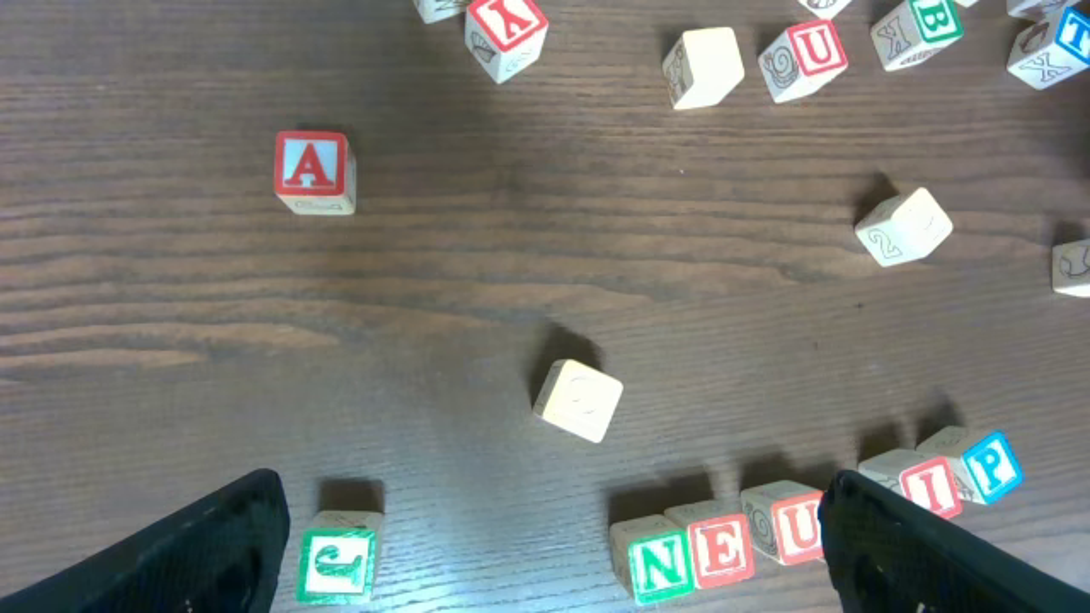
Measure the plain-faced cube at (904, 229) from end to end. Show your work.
Real size ~ 3.6 cm
Opposite edges: (884, 203), (925, 255)
Size in pixels = sqrt((925 - 884)**2 + (255 - 203)**2) = 66 px
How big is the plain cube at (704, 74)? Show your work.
Real size ~ 4.0 cm
Opposite edges: (694, 31), (712, 104)
Size in pixels = sqrt((712 - 694)**2 + (104 - 31)**2) = 75 px
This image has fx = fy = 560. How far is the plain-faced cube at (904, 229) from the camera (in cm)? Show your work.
Distance from the camera = focal length * real size / size in pixels = 560 * 3.6 / 66 = 30.5 cm
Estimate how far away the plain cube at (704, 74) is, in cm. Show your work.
Distance from the camera = focal length * real size / size in pixels = 560 * 4.0 / 75 = 29.9 cm
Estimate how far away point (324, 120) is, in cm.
28.0
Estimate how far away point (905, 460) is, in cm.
28.9
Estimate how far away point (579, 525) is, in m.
0.28
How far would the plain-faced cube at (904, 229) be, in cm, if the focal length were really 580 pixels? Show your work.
Distance from the camera = focal length * real size / size in pixels = 580 * 3.6 / 66 = 31.6 cm
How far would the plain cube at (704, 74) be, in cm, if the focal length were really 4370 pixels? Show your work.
Distance from the camera = focal length * real size / size in pixels = 4370 * 4.0 / 75 = 233.1 cm
